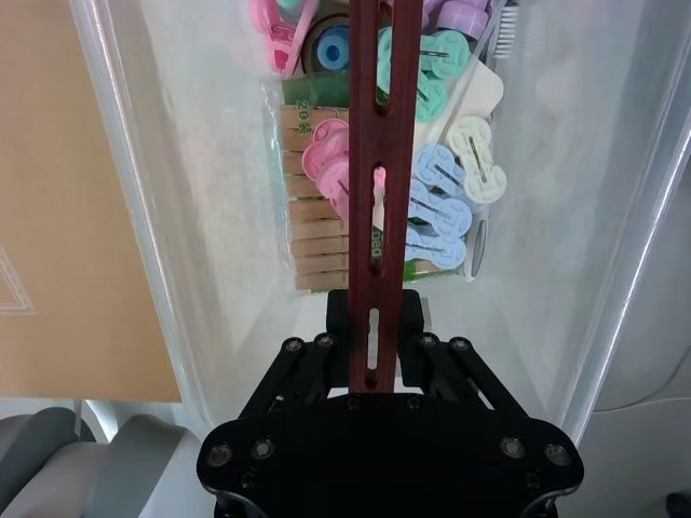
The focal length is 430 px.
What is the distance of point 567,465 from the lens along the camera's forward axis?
10.3 cm

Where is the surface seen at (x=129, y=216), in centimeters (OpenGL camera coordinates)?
(-20.2, 4.1, -39.6)

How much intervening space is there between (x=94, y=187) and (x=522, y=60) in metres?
0.36

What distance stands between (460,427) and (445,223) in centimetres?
17.7

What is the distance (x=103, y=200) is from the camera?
0.39 meters

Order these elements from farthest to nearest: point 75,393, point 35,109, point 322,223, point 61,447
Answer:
point 61,447, point 75,393, point 35,109, point 322,223

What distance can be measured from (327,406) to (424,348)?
0.150 ft

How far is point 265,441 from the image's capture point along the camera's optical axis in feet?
0.36

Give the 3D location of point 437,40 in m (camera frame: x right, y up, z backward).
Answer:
(0.053, 0.123, -0.236)

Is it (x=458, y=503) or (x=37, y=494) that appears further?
(x=37, y=494)

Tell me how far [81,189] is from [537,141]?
38.4 cm

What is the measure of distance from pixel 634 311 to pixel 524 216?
805 millimetres

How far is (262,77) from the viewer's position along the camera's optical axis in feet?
0.89

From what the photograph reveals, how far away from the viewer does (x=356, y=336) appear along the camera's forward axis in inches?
6.35

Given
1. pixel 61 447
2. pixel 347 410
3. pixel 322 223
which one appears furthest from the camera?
pixel 61 447

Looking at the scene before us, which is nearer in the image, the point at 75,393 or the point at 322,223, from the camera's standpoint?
the point at 322,223

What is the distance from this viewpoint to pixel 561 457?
0.345 feet

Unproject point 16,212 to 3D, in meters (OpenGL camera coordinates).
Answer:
(-0.315, 0.046, -0.404)

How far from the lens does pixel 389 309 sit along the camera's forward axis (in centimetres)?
15.9

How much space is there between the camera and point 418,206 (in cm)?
27.2

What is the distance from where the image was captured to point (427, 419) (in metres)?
0.12

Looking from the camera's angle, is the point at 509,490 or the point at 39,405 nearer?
the point at 509,490

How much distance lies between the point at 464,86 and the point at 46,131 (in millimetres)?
345
